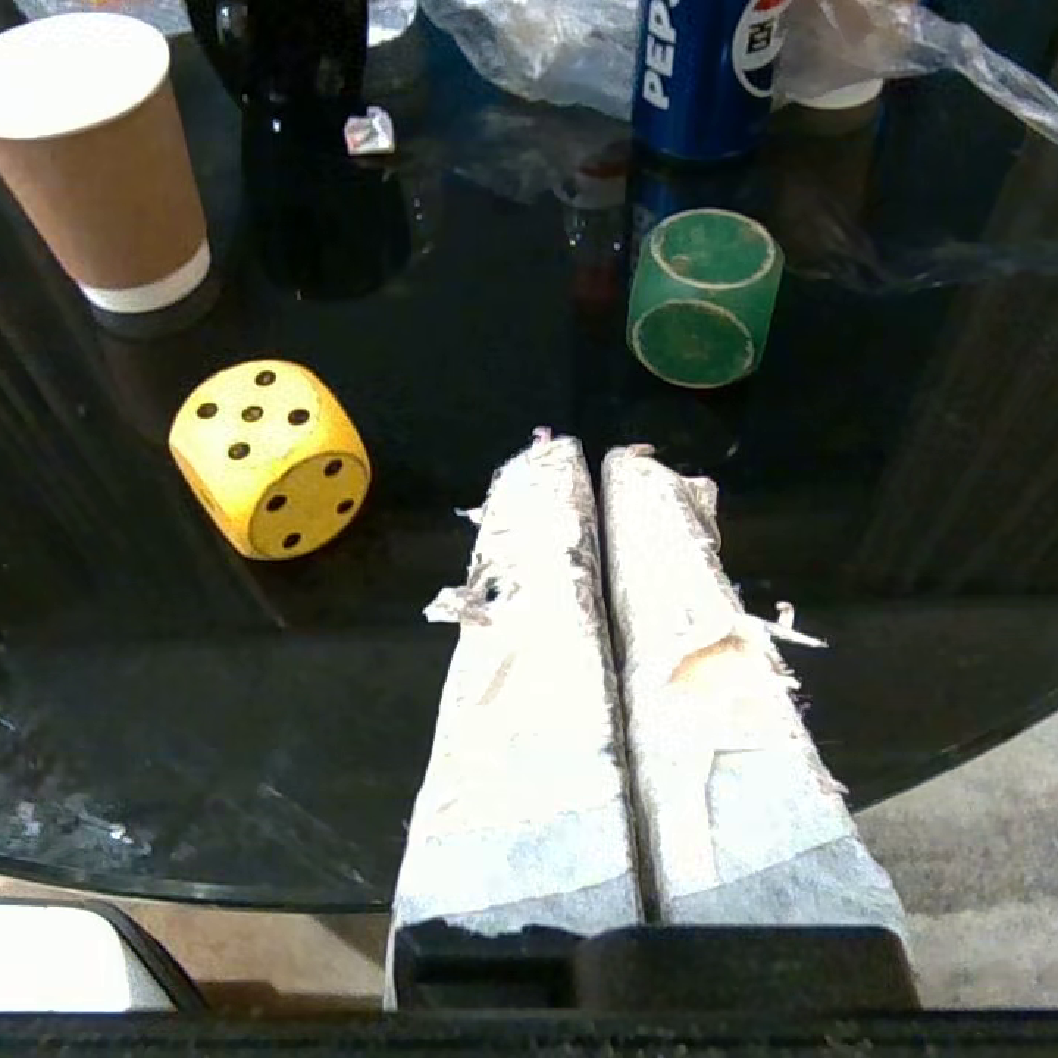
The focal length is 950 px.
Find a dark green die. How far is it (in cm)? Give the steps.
Pixel: (704, 297)
Edges: (683, 387), (721, 209)
Size in pixels = sqrt((721 - 683)^2 + (387 - 209)^2) = 182 px
Real size: about 6.6 cm
Distance from the camera = focal length * real size / size in pixels = 950 * 6.6 / 182 = 34.5 cm
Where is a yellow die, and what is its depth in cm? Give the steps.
Pixel: (272, 459)
Edges: (218, 372), (329, 544)
Size in pixels = sqrt((329 - 218)^2 + (544 - 372)^2) = 205 px
Real size: about 6.8 cm
Distance from the camera = focal length * real size / size in pixels = 950 * 6.8 / 205 = 31.5 cm
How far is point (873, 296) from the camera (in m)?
0.396
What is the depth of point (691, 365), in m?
0.353
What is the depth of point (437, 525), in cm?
33.6
